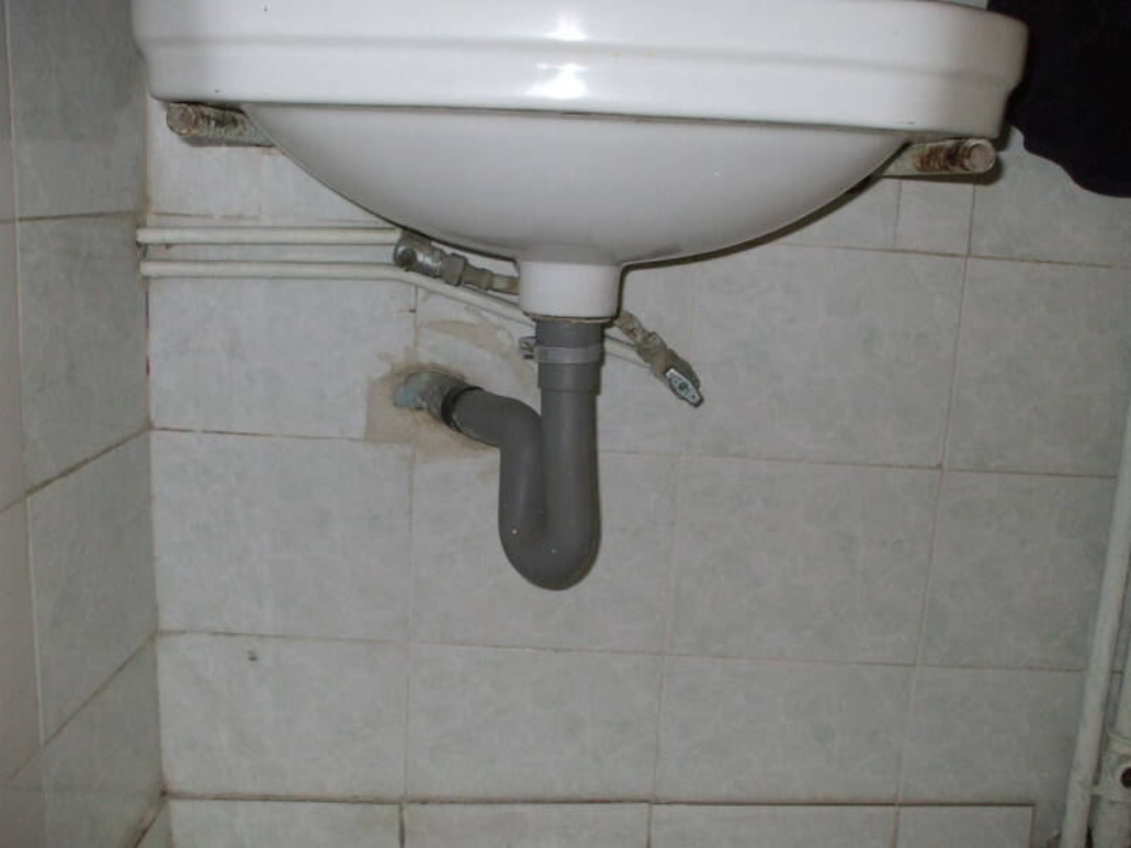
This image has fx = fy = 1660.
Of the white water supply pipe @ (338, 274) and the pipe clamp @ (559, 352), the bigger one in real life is the white water supply pipe.
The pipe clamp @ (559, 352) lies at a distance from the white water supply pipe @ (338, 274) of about 216 millimeters.
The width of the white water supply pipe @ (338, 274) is 13 millimeters.
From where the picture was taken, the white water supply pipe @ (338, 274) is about 1232 millimeters away.
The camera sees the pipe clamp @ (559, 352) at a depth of 1107 millimeters.
